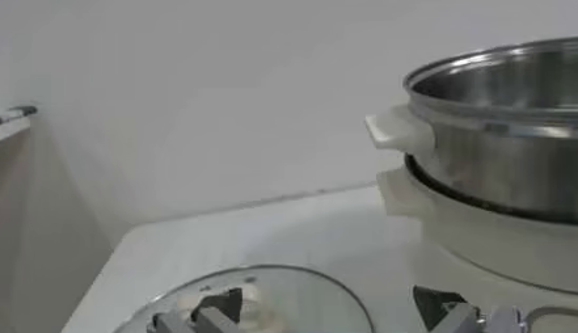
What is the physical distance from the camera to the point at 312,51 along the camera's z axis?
0.66 metres

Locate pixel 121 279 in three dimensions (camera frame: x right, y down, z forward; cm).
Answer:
(-22.9, 15.5, 58.6)

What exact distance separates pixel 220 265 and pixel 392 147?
0.33 m

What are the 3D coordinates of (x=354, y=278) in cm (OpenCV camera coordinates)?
(7.6, 13.0, 49.1)

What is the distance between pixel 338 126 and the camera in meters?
0.70

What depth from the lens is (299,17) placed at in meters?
0.64

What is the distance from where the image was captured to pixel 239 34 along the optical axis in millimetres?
650

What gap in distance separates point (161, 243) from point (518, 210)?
529 mm

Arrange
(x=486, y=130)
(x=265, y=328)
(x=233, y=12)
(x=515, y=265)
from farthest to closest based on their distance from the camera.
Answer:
(x=233, y=12) → (x=265, y=328) → (x=515, y=265) → (x=486, y=130)

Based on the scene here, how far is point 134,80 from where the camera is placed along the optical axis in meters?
0.67

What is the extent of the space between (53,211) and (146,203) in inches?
6.22

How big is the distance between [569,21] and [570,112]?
1.689 ft

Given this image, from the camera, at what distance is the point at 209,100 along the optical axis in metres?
0.68

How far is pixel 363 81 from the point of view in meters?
0.68

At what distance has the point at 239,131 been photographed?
698 mm

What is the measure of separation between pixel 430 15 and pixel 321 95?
0.20m

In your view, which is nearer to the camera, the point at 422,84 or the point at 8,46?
the point at 422,84

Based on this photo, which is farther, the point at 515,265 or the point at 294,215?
the point at 294,215

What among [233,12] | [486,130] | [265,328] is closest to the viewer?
[486,130]

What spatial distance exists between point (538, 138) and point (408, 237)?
0.32 m

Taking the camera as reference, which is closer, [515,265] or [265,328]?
[515,265]

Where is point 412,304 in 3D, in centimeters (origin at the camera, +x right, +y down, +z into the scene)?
(12.6, 14.1, 43.0)

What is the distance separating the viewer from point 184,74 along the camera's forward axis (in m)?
0.67
